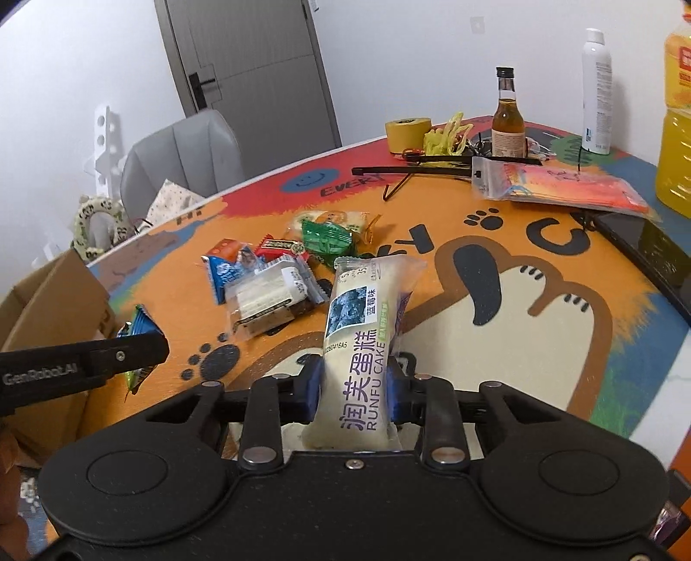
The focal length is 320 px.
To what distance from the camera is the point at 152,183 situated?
0.939 metres

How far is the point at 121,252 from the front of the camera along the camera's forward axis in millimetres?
471

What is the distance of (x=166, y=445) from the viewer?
53mm

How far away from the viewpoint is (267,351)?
22.8 cm

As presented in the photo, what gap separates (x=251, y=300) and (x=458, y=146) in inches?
14.43

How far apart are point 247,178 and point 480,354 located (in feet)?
3.208

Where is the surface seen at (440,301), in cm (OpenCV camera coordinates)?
(6.3, 1.2, 23.3)

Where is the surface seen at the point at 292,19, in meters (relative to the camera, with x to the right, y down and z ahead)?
(-0.380, -1.614, 1.435)

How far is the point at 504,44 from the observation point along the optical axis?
1.909 ft

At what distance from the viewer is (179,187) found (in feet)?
3.120

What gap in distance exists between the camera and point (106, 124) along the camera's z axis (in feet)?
4.091

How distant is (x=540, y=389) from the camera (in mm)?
160

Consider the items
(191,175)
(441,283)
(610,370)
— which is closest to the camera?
(610,370)

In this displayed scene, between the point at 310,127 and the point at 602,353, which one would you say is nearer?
the point at 602,353

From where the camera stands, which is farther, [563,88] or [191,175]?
[191,175]

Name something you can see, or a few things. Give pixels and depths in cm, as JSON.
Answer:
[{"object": "white spray bottle", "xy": [596, 90], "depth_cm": 35.2}, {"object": "white Runfu cake pack", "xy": [362, 341], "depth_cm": 13.4}, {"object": "brown bottle", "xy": [508, 121], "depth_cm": 37.2}]

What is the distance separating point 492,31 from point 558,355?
0.848 meters

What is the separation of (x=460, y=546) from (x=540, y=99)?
856mm
